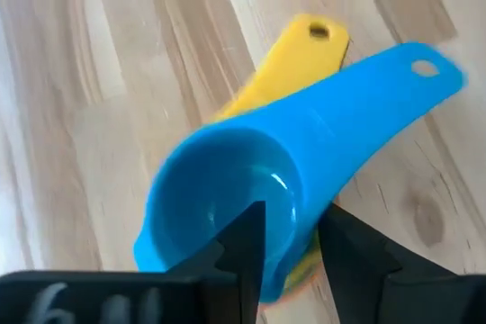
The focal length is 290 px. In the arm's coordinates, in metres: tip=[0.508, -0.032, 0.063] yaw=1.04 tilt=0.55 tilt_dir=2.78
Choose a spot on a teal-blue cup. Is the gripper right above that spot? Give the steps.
Teal-blue cup: at (248, 180)
Going straight down, the gripper lands at: (296, 215)
Error right in the picture ≈ -0.018 m
Error up in the picture ≈ 0.014 m
Picture right, in the arm's axes = (cos(yaw), sin(yaw)) = (cos(1.04), sin(1.04)) = (0.506, 0.862)
Picture up, in the arm's axes = (-sin(yaw), cos(yaw)) = (-0.862, 0.506)
Move = error right × picture right + error up × picture up = -0.018 × (0.506, 0.862) + 0.014 × (-0.862, 0.506) = (-0.021, -0.008) m
Goal = tip + move = (0.508, -0.032) + (-0.021, -0.008) = (0.487, -0.040) m
Distance to move = √((-0.021)² + (-0.008)²) = 0.022 m
Lined up (within 0.02 m)? 0.022 ≥ 0.02, so no
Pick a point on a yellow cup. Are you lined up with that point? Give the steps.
Yellow cup: at (285, 62)
Going straight down, the gripper lands at: (296, 215)
Error right in the picture ≈ -0.003 m
Error up in the picture ≈ 0.065 m
Picture right, in the arm's axes = (cos(yaw), sin(yaw)) = (cos(1.04), sin(1.04)) = (0.506, 0.862)
Picture up, in the arm's axes = (-sin(yaw), cos(yaw)) = (-0.862, 0.506)
Move = error right × picture right + error up × picture up = -0.003 × (0.506, 0.862) + 0.065 × (-0.862, 0.506) = (-0.058, 0.030) m
Goal = tip + move = (0.508, -0.032) + (-0.058, 0.030) = (0.450, -0.002) m
Distance to move = √((-0.058)² + 0.030²) = 0.065 m
Lined up (within 0.02 m)? 0.065 ≥ 0.02, so no
